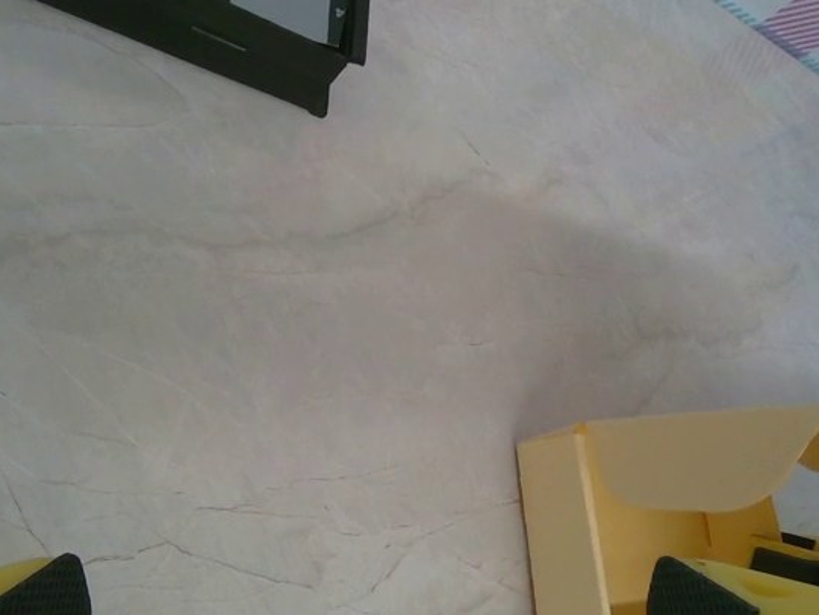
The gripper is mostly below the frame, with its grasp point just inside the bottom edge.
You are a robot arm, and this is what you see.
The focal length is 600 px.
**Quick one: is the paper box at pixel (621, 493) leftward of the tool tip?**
Nope.

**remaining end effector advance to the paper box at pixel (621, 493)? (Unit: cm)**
12.4 cm.

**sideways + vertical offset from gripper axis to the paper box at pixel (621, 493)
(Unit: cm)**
Right: 10.4 cm, down: 7.9 cm.

